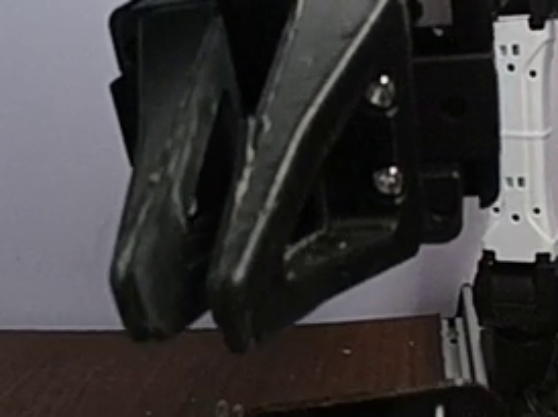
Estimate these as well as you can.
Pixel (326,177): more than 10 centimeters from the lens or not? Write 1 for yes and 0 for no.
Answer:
1
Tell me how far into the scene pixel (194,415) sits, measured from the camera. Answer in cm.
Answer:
That's 66.8 centimeters.
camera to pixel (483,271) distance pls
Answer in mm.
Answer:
Close to 554 millimeters.
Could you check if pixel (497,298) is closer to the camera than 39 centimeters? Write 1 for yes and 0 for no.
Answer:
0
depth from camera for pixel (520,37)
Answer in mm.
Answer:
The depth is 491 millimeters.
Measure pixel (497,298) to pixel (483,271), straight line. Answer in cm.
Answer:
I'd say 2.5 centimeters.
